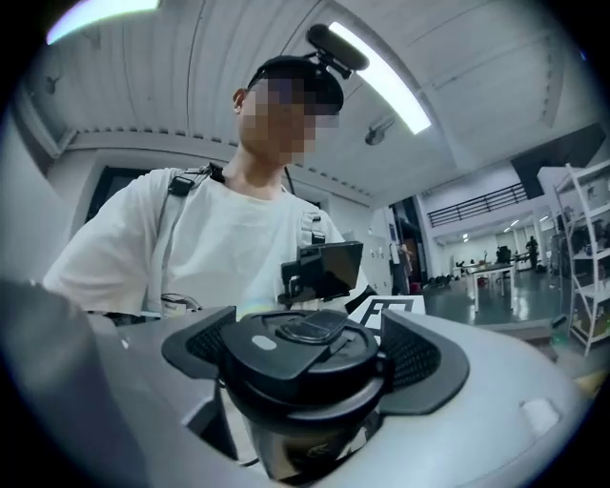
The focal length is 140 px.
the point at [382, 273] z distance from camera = 6.8 ft
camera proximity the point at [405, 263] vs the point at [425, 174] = The point at [425, 174]
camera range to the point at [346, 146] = 5.3 ft
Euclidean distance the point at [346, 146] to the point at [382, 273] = 6.3 ft
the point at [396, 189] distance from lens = 8.4 ft
